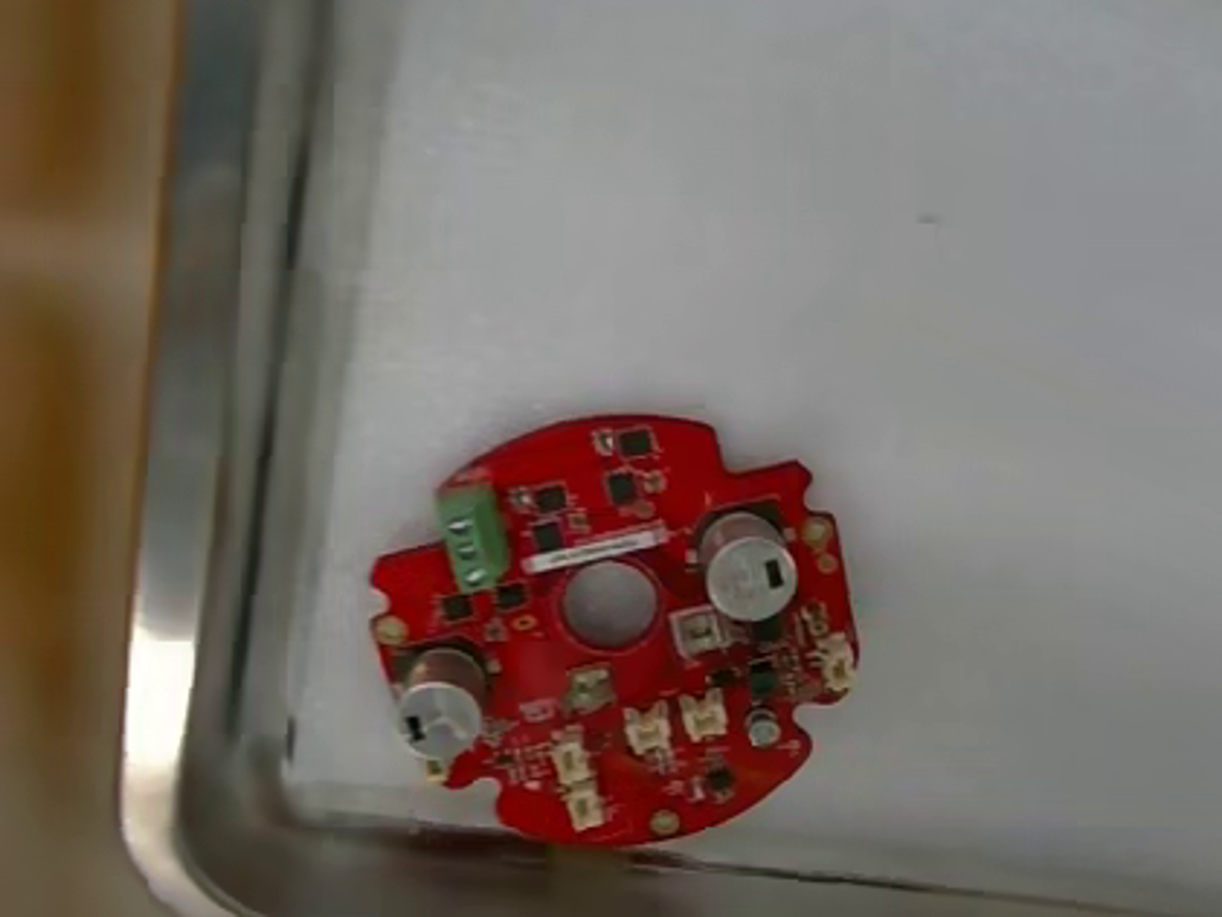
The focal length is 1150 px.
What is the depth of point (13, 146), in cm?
18.8
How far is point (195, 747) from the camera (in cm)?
20.8
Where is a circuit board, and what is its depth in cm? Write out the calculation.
Location: (616, 631)
Opposite edges: (384, 670), (845, 593)
Apparent size = √((845 − 384)² + (670 − 593)²) = 467 px
Physical size ≈ 9.1 cm
Distance = focal length × physical size / apparent size = 1150 × 9.1 / 467 = 22.4 cm
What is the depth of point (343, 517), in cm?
21.6
